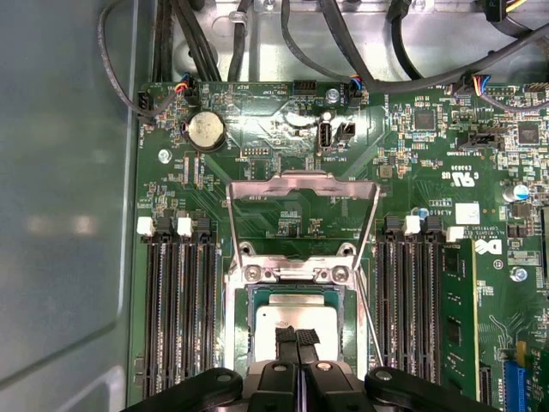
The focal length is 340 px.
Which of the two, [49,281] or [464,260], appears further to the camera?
[464,260]

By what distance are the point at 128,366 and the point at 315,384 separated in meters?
0.126

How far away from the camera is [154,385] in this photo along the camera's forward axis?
179 mm

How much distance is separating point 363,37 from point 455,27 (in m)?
0.058

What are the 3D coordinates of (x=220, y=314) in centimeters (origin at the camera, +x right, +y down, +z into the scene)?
(-2.9, 5.6, 18.2)

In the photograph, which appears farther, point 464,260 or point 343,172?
point 343,172

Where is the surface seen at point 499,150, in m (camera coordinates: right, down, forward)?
(0.125, -0.033, 0.187)

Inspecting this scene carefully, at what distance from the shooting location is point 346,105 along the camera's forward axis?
192 mm

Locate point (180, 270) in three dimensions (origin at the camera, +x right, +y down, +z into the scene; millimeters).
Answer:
(-51, 32, 183)

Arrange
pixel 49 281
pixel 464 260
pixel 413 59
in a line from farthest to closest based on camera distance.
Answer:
pixel 413 59, pixel 464 260, pixel 49 281

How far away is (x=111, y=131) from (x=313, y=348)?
0.460ft

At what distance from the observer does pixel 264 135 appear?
19.2 centimetres

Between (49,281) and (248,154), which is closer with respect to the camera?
(49,281)

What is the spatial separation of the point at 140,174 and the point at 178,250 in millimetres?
49

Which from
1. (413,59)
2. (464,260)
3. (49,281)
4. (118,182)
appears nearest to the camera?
(49,281)

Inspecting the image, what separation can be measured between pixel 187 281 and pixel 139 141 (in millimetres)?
84

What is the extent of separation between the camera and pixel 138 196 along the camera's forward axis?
19.0 cm

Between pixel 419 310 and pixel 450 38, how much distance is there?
16.6 centimetres

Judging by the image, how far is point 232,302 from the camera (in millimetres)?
182

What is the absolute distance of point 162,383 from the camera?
179 mm

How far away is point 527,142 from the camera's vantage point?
0.187 meters

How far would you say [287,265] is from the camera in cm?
17.4

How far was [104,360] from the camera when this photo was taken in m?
0.163
